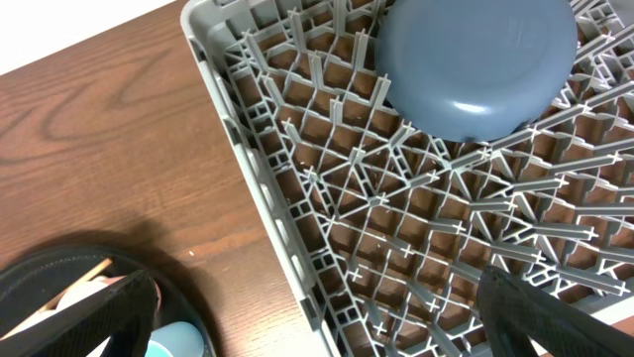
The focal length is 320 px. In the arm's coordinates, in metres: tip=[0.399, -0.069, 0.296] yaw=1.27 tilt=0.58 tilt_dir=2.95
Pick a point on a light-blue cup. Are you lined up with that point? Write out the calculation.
Light-blue cup: pixel (176, 338)
Going straight down, the gripper lands at: (331, 241)
Gap right in the picture: about -0.162 m
Gap up in the picture: about -0.101 m
Picture right, in the arm's axes = (cos(yaw), sin(yaw)) = (cos(1.27), sin(1.27)) = (0.296, 0.955)
Picture up, in the arm's axes = (-sin(yaw), cos(yaw)) = (-0.955, 0.296)
Move = gap right * picture right + gap up * picture up = -0.162 * (0.296, 0.955) + (-0.101) * (-0.955, 0.296) = (0.049, -0.185) m
New position = tip + move = (0.399, -0.069) + (0.049, -0.185) = (0.448, -0.254) m
Distance to move = sqrt(0.049^2 + (-0.185)^2) = 0.191 m
Lined up (within 0.02 m)? 0.191 >= 0.02, so no
